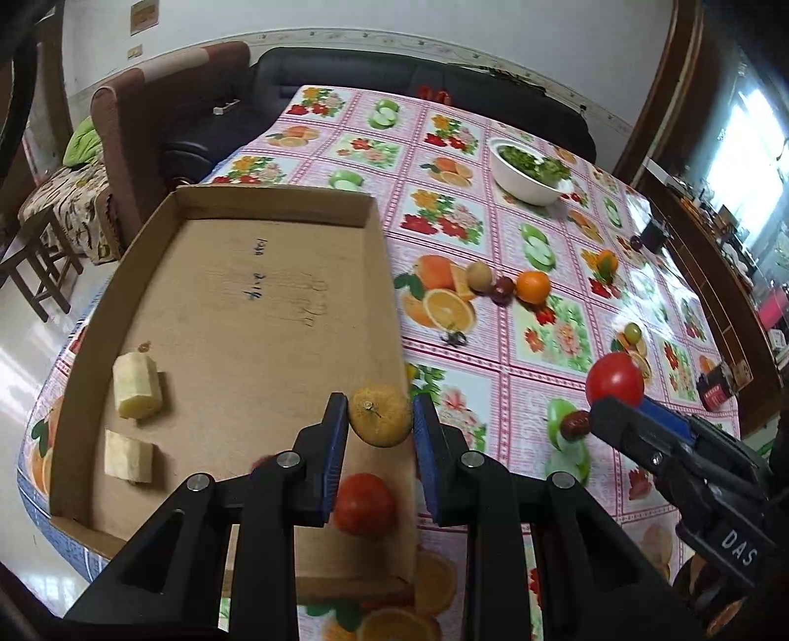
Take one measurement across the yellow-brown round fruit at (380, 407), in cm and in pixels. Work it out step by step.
True size ≈ 2.6 cm
Opposite edges: (379, 384), (382, 448)
Size in the image = √((382 − 379)² + (448 − 384)²) = 64 px
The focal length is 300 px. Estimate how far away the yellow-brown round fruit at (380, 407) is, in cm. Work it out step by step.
Depth = focal length × true size ÷ size in the image = 300 × 2.6 ÷ 64 = 12.2 cm
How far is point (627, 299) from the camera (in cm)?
31.4
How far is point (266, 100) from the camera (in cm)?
113.6
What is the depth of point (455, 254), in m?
0.293
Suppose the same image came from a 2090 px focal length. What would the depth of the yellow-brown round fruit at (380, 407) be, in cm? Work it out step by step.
Depth = focal length × true size ÷ size in the image = 2090 × 2.6 ÷ 64 = 84.9 cm
